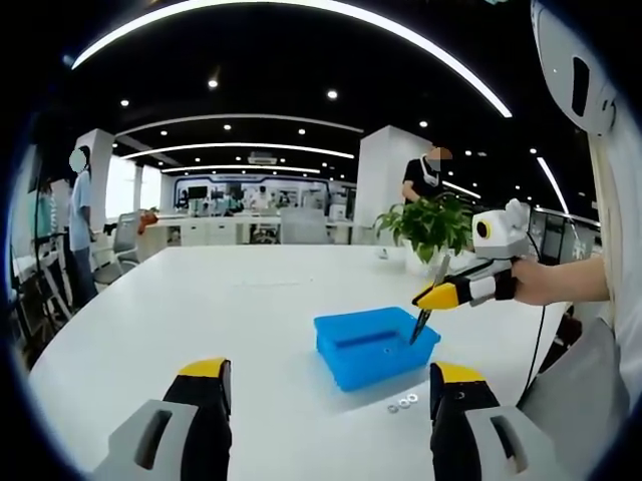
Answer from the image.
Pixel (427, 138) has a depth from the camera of 3.1 meters.
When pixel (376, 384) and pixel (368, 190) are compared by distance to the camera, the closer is pixel (376, 384).
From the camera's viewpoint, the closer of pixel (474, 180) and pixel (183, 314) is pixel (183, 314).
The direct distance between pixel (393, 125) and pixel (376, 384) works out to 3.6 meters.
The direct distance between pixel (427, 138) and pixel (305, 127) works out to 2.4 meters.
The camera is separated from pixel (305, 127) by 3.6 meters.
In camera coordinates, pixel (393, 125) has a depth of 2.9 meters.
